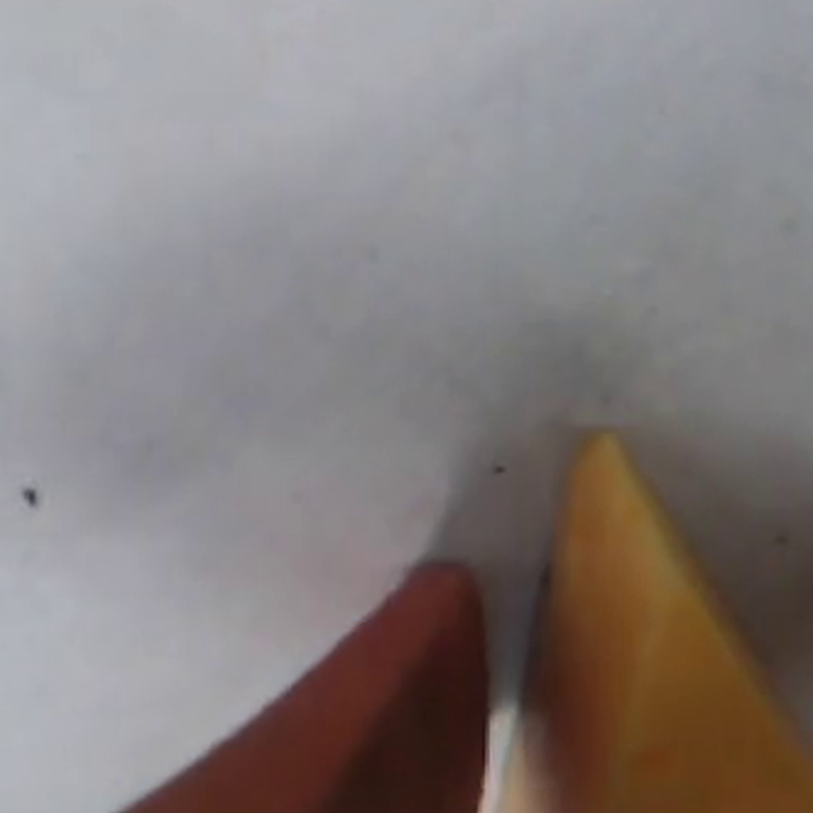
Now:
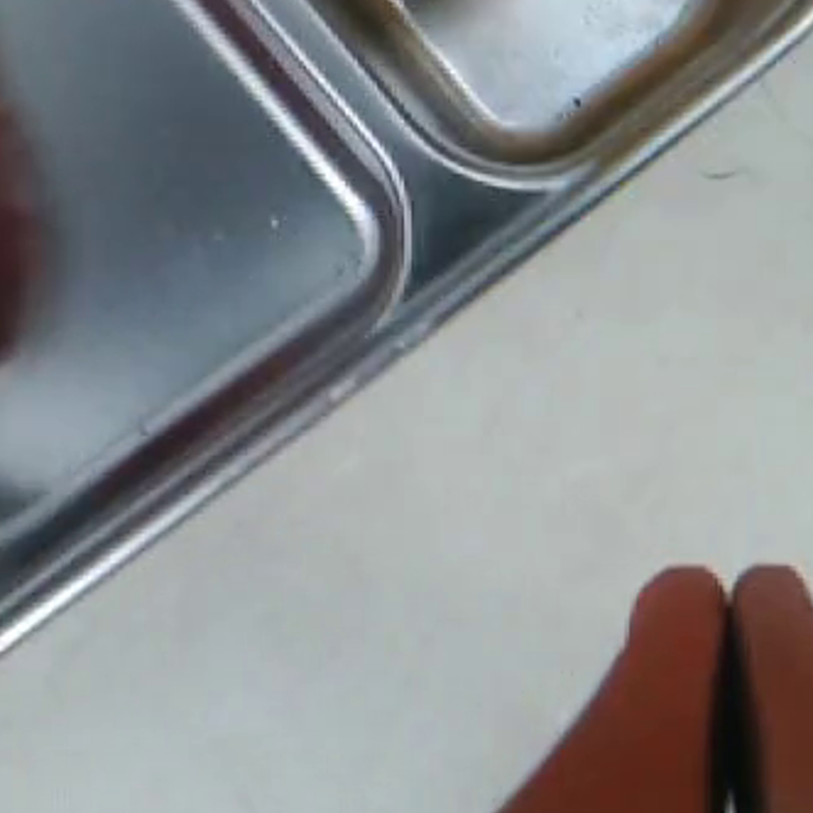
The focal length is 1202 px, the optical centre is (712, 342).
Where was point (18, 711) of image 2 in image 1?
out of view
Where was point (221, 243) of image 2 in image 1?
out of view
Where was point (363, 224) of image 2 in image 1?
out of view
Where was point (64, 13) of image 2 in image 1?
out of view
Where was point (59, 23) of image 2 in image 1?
out of view
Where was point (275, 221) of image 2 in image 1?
out of view
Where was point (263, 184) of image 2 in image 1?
out of view
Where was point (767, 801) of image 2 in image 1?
on the gripper
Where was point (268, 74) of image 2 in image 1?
out of view
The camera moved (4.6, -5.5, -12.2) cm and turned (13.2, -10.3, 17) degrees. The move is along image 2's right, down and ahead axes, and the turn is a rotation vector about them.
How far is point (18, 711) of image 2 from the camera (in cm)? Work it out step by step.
Match in image 1: out of view, so can't triangulate
Estimated depth ≈ 21.4 cm
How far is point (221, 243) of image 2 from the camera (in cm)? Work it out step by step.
Match in image 1: out of view, so can't triangulate
Estimated depth ≈ 21.8 cm
